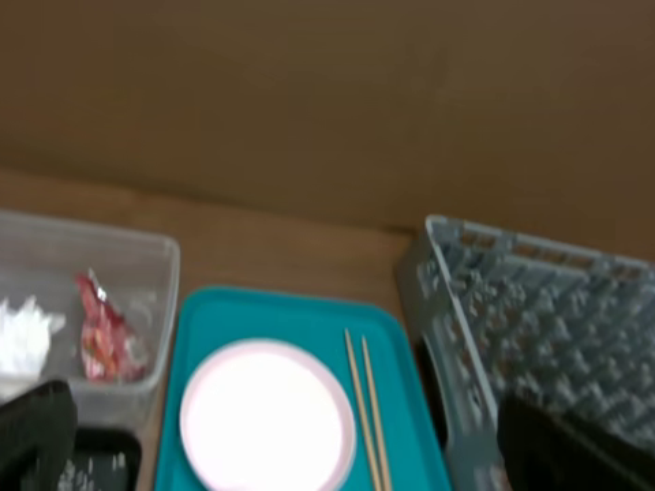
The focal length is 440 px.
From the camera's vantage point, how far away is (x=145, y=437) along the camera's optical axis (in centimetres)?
42.3

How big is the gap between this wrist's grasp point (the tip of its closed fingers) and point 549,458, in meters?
0.051

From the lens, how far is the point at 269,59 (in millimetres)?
568

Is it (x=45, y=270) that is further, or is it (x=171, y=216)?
(x=171, y=216)

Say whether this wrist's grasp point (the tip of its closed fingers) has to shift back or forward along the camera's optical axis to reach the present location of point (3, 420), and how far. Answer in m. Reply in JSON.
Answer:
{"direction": "back", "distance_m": 0.027}

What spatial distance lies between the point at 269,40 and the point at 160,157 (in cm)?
23.5

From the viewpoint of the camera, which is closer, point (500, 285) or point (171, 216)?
point (171, 216)

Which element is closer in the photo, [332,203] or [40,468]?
[40,468]

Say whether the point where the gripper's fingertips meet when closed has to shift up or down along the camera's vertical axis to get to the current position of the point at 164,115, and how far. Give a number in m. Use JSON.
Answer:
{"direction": "up", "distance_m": 0.215}

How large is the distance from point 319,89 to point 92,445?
0.497 metres

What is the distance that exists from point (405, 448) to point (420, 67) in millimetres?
480

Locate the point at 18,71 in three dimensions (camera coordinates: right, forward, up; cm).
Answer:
(-39.6, 53.2, 22.3)

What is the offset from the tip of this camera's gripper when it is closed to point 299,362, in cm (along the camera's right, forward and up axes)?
(-2.5, 43.0, -10.4)

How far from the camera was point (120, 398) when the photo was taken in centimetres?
36.0

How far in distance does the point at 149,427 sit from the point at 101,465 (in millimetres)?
59

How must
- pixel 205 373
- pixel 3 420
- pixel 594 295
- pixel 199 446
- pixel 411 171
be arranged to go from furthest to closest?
pixel 594 295, pixel 411 171, pixel 205 373, pixel 199 446, pixel 3 420

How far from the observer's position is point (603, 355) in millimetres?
710

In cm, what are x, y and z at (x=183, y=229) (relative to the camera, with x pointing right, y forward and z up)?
(-21.5, 64.5, 2.3)

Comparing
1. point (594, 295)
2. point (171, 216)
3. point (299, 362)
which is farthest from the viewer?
point (594, 295)

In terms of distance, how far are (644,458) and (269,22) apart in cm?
57.2

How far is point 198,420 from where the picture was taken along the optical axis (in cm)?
44.2

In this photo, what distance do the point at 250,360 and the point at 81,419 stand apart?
7.36 inches

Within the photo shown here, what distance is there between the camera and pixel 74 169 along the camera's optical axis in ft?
2.092

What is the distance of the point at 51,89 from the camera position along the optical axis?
1.812ft

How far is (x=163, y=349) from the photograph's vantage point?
385mm

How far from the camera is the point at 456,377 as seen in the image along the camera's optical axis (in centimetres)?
53.6

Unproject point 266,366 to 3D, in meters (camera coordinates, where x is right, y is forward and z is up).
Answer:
(-0.072, 0.513, -0.141)
